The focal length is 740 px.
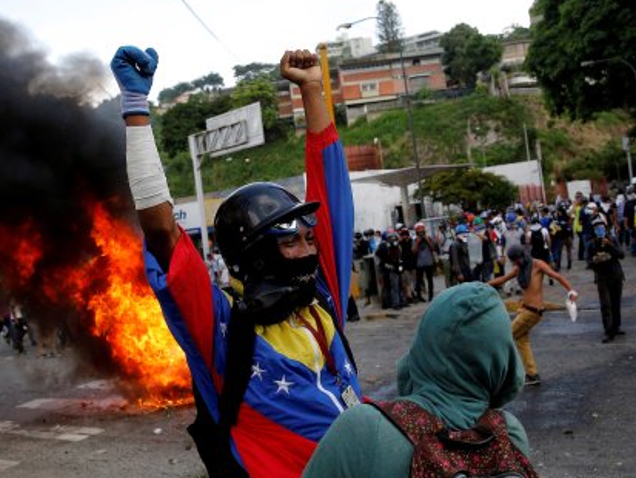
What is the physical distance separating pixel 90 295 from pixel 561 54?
1324 inches

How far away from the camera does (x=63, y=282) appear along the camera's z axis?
34.1 ft

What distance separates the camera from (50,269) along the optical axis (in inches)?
409

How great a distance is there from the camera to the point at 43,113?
10.1 meters

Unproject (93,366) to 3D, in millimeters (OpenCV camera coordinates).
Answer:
(-3249, 1836, 10496)

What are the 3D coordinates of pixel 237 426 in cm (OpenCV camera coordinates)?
(-22, 52, 203)

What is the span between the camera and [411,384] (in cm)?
171

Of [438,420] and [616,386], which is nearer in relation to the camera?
[438,420]

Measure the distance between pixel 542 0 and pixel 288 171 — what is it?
23310 millimetres

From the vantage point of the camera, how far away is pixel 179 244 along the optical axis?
6.57 feet

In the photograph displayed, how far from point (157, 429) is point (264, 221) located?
21.7 feet

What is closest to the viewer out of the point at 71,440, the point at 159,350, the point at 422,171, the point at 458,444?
the point at 458,444

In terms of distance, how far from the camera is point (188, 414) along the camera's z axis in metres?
8.73

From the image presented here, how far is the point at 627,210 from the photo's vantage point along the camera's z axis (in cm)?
1982

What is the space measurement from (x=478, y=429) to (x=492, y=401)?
0.15 meters

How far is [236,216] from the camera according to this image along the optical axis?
2169mm

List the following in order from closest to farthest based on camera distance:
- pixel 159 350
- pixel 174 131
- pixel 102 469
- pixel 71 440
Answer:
pixel 102 469 → pixel 71 440 → pixel 159 350 → pixel 174 131

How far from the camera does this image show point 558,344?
10517 millimetres

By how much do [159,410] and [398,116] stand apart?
55458 millimetres

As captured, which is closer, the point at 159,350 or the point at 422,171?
the point at 159,350

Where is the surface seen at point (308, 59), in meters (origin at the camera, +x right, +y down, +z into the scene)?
(-0.03, -0.63, 2.63)

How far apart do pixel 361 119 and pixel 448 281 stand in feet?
166

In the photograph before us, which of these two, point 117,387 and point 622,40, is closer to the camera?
point 117,387
